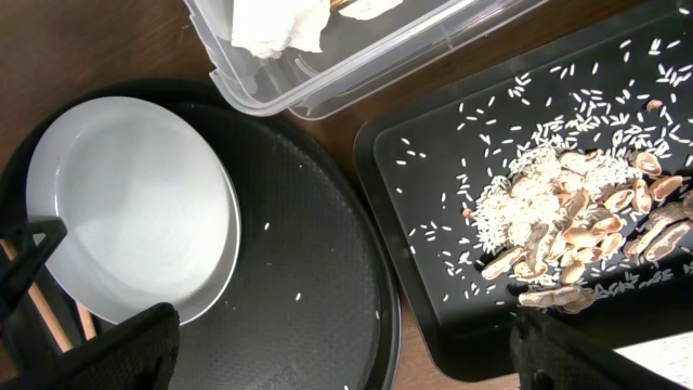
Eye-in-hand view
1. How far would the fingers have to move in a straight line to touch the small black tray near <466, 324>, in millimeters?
203 millimeters
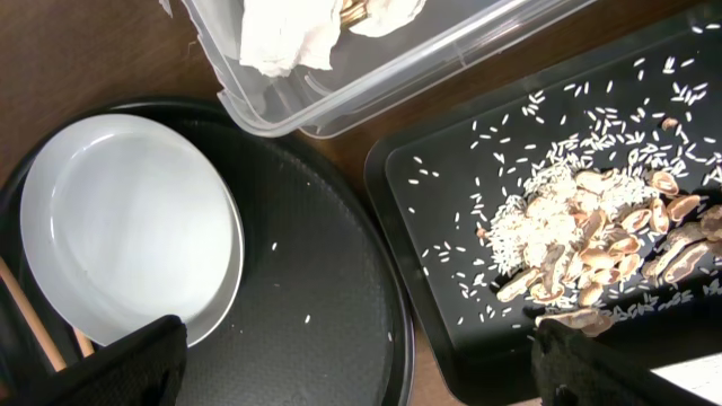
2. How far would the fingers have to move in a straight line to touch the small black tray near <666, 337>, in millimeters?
248 millimeters
